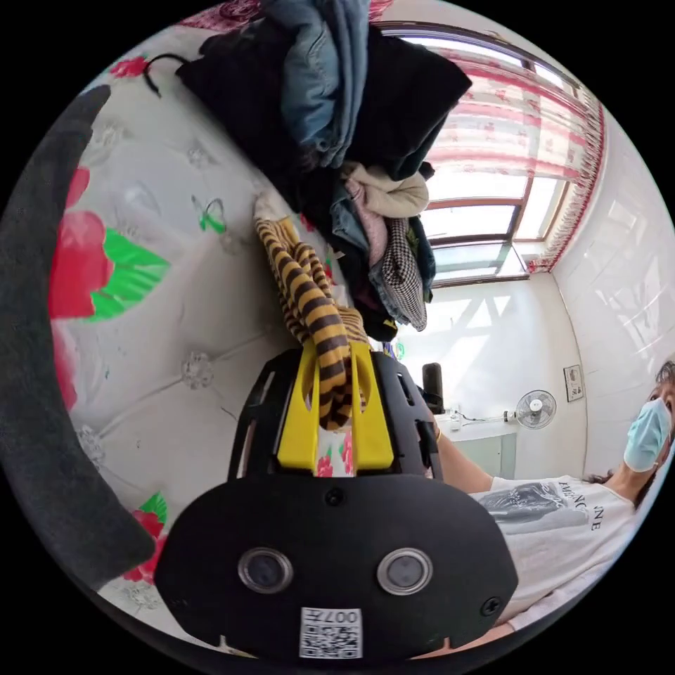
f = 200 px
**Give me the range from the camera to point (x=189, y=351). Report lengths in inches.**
5.7 in

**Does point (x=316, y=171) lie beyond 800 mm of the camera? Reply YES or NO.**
NO

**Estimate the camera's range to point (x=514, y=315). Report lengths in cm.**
198.7 cm

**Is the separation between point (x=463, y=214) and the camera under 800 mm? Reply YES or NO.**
NO

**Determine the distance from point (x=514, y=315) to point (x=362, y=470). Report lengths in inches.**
118.4 in

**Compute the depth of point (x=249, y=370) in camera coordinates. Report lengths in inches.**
8.6 in

